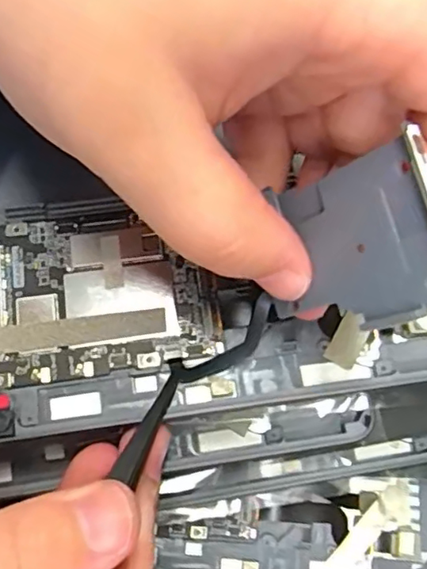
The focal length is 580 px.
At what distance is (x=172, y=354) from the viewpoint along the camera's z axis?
0.155 metres

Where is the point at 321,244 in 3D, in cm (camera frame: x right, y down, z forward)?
(2.4, -0.9, 12.7)

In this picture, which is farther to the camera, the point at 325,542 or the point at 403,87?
the point at 325,542

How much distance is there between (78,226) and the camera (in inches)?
6.39

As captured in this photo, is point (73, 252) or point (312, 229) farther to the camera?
point (73, 252)

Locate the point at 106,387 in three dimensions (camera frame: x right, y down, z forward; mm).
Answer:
(-28, 27, 153)

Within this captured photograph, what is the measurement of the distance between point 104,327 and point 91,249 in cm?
2.3

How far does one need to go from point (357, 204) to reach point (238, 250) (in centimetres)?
2.7

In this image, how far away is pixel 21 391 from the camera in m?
0.150

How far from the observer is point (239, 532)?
0.681ft

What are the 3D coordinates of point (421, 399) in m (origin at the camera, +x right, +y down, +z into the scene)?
(0.062, 0.035, 0.178)

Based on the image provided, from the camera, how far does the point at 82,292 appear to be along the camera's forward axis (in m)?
0.157

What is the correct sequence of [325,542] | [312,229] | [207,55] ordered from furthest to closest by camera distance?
1. [325,542]
2. [312,229]
3. [207,55]

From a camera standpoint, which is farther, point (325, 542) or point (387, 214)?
point (325, 542)

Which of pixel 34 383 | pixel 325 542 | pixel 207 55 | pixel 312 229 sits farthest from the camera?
pixel 325 542

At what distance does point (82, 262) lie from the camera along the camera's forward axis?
16.0 centimetres

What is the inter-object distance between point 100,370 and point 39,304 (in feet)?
0.080

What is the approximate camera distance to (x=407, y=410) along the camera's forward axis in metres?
0.178

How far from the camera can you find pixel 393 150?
0.109 m

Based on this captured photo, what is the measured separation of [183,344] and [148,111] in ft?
0.244

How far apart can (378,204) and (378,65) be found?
28mm

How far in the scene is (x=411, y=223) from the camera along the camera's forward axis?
10.8 centimetres
